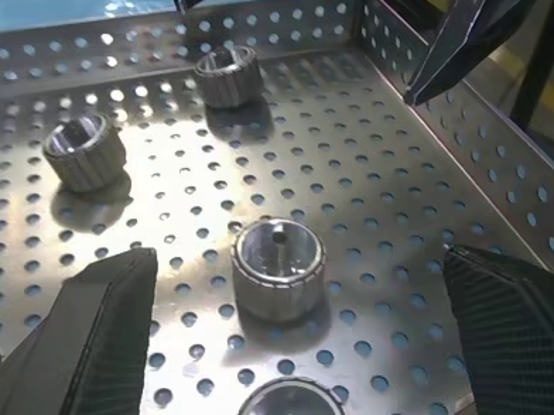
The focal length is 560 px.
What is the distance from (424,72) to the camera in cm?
14.3

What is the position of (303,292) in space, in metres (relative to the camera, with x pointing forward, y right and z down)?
(0.203, 0.009, 0.032)

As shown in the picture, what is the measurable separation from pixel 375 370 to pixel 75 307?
14.1cm

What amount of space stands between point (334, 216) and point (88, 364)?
19.1 centimetres

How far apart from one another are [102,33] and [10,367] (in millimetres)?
299

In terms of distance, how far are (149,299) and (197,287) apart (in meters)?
0.130

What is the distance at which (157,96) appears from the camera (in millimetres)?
319

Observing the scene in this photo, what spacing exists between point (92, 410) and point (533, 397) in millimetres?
58

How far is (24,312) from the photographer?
8.19 inches

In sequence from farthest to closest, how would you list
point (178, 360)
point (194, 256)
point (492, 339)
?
point (194, 256)
point (178, 360)
point (492, 339)

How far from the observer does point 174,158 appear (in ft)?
0.917

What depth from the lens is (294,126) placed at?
0.987 ft

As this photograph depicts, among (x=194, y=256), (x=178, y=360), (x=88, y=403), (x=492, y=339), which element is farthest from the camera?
(x=194, y=256)

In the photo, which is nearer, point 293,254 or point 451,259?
point 451,259

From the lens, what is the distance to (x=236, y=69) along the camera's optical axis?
29.7 cm

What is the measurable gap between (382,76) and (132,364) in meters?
0.289

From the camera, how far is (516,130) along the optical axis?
24.4 cm

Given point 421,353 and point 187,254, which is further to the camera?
point 187,254

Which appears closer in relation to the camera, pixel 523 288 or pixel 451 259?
pixel 523 288

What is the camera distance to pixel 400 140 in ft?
0.962

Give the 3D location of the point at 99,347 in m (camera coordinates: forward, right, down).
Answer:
(0.068, -0.023, 0.018)

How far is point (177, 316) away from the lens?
8.27 inches

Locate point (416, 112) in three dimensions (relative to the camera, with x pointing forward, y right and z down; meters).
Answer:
(0.310, 0.076, -0.052)
